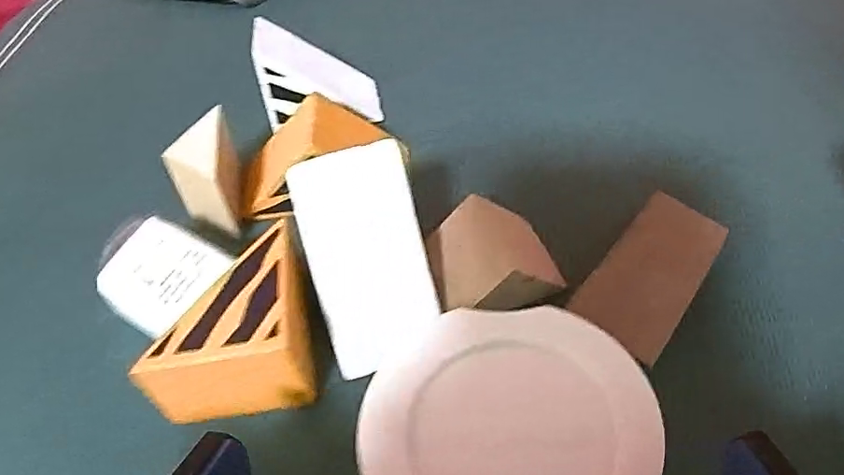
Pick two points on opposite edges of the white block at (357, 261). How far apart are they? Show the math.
True size ≈ 3.1 cm
Edges: (310, 274), (424, 244)
Size in pixels = √((424 - 310)² + (274 - 244)²) = 118 px
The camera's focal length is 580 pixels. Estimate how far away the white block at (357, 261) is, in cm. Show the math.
Distance = focal length × true size / size in pixels = 580 × 3.1 / 118 = 15.2 cm
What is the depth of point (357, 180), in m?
0.144
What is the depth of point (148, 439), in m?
0.132
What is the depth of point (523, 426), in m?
0.123
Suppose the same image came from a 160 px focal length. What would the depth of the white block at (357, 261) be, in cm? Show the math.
Distance = focal length × true size / size in pixels = 160 × 3.1 / 118 = 4.2 cm
